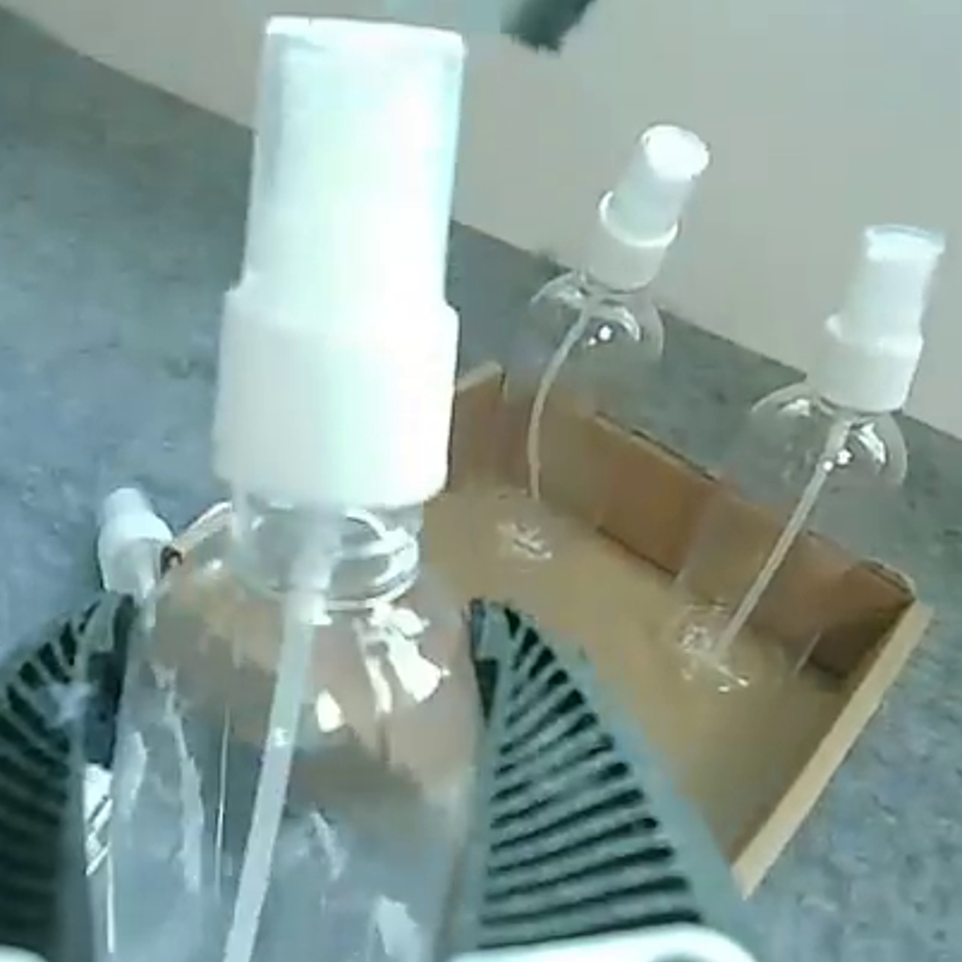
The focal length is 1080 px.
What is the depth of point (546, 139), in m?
0.512
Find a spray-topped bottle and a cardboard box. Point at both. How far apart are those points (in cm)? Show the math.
Spray-topped bottle: at (587, 345), depth ≈ 30.9 cm
Cardboard box: at (752, 752), depth ≈ 30.1 cm
Offset across the image ≈ 12.2 cm
Depth offset = 30.9 - 30.1 = 0.8 cm
Total distance = √(offset across the image² + depth offset²) = √(12.2² + 0.8²) = 12.2 cm
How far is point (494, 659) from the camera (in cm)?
11.0
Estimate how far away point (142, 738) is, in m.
0.110
